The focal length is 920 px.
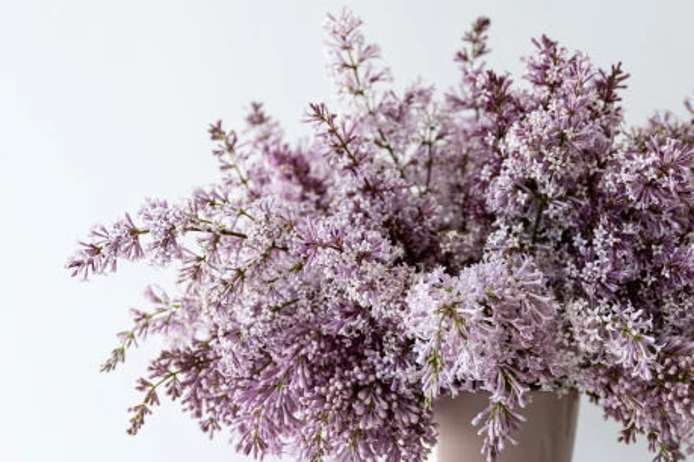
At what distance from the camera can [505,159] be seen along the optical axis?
72cm

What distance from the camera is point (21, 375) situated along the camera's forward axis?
1.11m

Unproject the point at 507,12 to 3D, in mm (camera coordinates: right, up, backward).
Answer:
(201, 274, -1159)

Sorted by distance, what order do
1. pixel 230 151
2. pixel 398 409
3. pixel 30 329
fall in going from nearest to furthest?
pixel 398 409 < pixel 230 151 < pixel 30 329

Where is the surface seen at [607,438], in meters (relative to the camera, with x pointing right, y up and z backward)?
(0.31, -0.25, -1.06)

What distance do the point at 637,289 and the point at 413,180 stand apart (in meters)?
0.22

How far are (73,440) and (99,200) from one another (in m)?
0.28

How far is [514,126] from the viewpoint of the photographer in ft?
2.27

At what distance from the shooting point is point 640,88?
113 centimetres

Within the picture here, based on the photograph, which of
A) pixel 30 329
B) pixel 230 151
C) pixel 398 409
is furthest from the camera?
pixel 30 329

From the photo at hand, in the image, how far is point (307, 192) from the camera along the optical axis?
836 millimetres

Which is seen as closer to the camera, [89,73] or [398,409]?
[398,409]

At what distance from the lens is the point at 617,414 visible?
683 millimetres

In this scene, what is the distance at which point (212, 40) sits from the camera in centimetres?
117

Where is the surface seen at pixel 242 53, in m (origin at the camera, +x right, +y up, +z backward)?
(-0.13, 0.22, -1.17)

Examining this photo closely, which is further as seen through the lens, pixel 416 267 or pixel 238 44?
pixel 238 44

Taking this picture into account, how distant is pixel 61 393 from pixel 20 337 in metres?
0.08

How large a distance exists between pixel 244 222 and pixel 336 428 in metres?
0.18

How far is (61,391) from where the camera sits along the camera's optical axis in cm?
111

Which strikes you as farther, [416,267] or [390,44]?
[390,44]

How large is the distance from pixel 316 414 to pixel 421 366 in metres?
0.09

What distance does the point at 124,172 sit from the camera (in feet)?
3.77

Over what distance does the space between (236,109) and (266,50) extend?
0.08 meters
